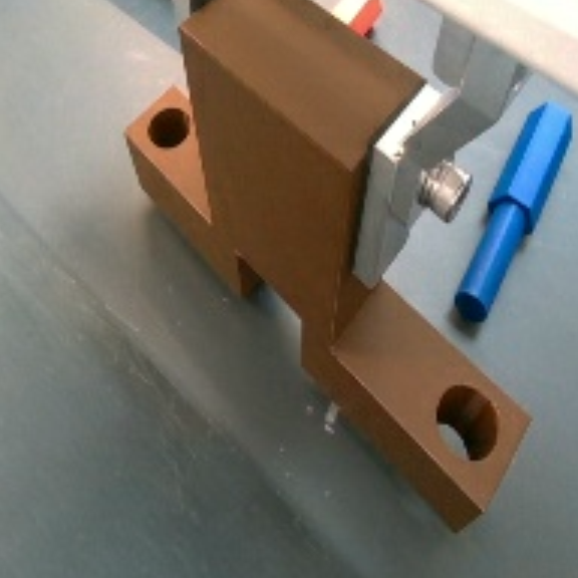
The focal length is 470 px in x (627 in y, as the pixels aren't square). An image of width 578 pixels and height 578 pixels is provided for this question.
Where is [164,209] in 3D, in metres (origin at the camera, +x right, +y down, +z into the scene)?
(-0.060, -0.029, 0.221)

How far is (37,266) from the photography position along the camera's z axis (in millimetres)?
202

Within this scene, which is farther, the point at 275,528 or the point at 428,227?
the point at 428,227

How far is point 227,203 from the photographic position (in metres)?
0.163

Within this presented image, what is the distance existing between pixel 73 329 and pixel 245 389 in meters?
0.073

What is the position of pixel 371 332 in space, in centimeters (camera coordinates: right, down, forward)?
(2.9, 1.2, 16.8)

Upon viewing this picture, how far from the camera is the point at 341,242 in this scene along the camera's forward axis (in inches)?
4.84

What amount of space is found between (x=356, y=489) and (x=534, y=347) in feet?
0.310

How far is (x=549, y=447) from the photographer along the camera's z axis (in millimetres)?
198

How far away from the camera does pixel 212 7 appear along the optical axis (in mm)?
128

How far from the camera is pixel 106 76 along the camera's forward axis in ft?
0.885

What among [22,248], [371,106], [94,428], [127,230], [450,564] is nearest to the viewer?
[371,106]

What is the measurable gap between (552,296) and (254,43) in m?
0.174

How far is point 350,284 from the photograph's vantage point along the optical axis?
0.147 metres

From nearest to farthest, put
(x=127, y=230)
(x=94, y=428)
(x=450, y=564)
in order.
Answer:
(x=94, y=428) < (x=450, y=564) < (x=127, y=230)

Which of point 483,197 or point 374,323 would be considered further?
point 483,197

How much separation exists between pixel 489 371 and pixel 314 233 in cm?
11.9

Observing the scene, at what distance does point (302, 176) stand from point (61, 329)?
118mm

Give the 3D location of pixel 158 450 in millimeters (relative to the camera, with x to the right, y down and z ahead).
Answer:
(-46, 42, 163)

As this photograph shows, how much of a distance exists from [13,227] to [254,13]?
0.151 m

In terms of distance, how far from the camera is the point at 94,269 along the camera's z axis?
22.3 centimetres

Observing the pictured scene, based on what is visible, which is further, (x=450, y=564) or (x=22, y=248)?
(x=22, y=248)

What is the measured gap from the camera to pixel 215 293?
0.720 feet
